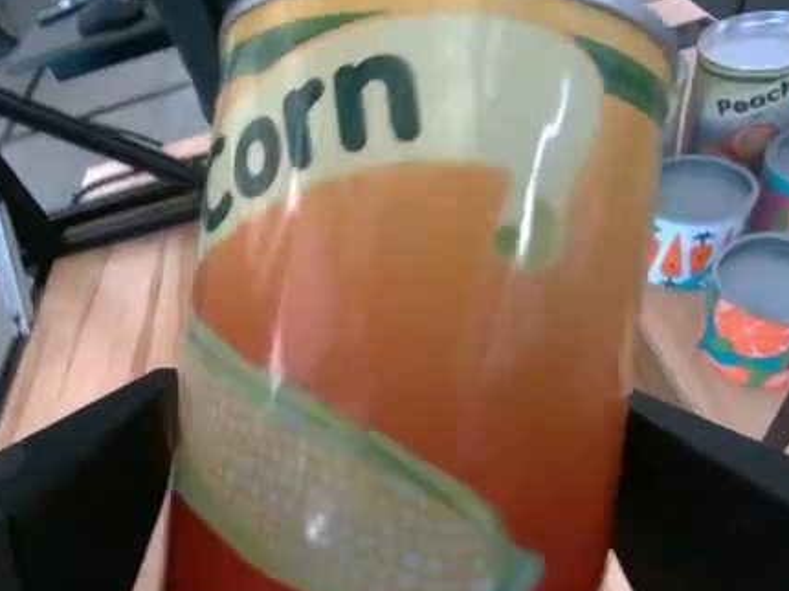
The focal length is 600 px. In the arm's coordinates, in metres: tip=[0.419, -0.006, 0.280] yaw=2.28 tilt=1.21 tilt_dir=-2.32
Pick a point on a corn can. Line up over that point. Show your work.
Corn can: at (433, 156)
Going straight down, the gripper lands at: (375, 397)
Error right in the image: about 0.018 m
Error up in the image: about -0.008 m, ignoring height (the point only appears above the landing spot because of the viewpoint)
Image right, in the arm's axes = (cos(yaw), sin(yaw)) = (cos(2.28), sin(2.28)) = (-0.651, 0.759)
Image up, in the arm's axes = (-sin(yaw), cos(yaw)) = (-0.759, -0.651)
Move = error right * image right + error up * image up = 0.018 * (-0.651, 0.759) + (-0.008) * (-0.759, -0.651) = (-0.006, 0.019) m
Target = tip + move = (0.419, -0.006) + (-0.006, 0.019) = (0.413, 0.013) m
Distance to move = sqrt((-0.006)^2 + 0.019^2) = 0.01992 m
Lined up already (within 0.02 m)? 0.01992 < 0.02, so yes
